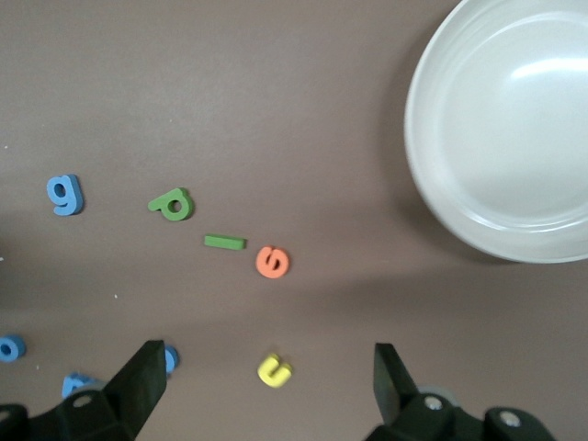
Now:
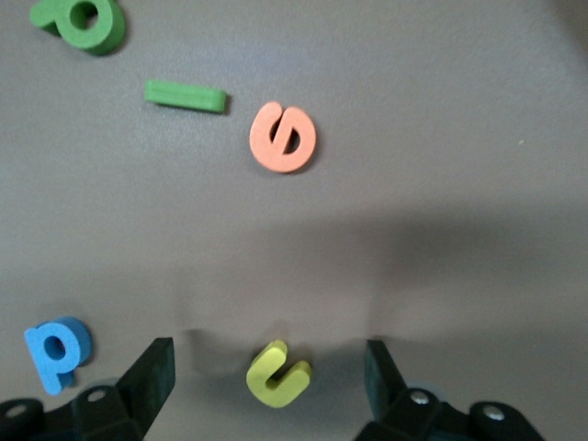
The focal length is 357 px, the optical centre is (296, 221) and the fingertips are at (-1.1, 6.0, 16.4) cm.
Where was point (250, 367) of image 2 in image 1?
[259, 366]
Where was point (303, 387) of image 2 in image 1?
[288, 377]
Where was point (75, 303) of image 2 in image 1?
[170, 338]
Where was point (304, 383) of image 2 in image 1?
[288, 375]
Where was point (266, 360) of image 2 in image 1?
[267, 363]
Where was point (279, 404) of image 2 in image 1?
[277, 386]
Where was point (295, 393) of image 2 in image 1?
[284, 380]
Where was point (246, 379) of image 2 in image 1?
[258, 373]
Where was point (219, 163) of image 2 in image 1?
[241, 273]
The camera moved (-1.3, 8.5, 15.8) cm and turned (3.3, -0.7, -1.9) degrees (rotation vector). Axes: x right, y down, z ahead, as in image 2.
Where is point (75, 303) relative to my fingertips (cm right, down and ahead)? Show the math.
Match in image 1: (170, 338)
Lens distortion: small
Without the rotation = (170, 338) rotated by (-3.3, 0.7, 1.9) degrees = (168, 356)
Parallax in x = 168 - 75 = 93 px
Pixels from centre = 168 - 296 = -128 px
Depth = (focal length · move right - pixels from centre · move ahead) / parallax = (357 · (-1.3) - (-128) · 15.8) / 93 = (-464.1 - (-2022.4)) / 93 = 1558.3 / 93 = 16.8 cm
Right of the camera = (x - centre x) · depth / focal length = (75 - 296) · 16.8 / 357 = -10.4 cm
Down from the camera = (y - centre y) · depth / focal length = (303 - 221) · 16.8 / 357 = 3.9 cm
Offset = (right, down, depth) - fingertips = (-10.4, 3.9, 16.8) - (-1.1, 6.0, 16.4) = (-9.3, -2.1, 0.4) cm
Between the fingers? no
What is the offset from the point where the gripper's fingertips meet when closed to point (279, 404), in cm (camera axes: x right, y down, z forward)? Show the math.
Match in image 1: (277, 386)
Lens distortion: small
Without the rotation = (277, 386) rotated by (-3.3, 0.7, 1.9) degrees = (275, 411)
Parallax in y = 411 - 404 = 7 px, too small to triangulate
Depth ≈ 15.1 cm
Right of the camera = (x - centre x) · depth / focal length = (279 - 296) · 15.1 / 357 = -0.7 cm
Down from the camera = (y - centre y) · depth / focal length = (404 - 221) · 15.1 / 357 = 7.7 cm
Offset = (right, down, depth) - fingertips = (-0.7, 7.7, 15.1) - (-1.1, 6.0, 16.4) = (0.4, 1.7, -1.3) cm
Between the fingers? maybe
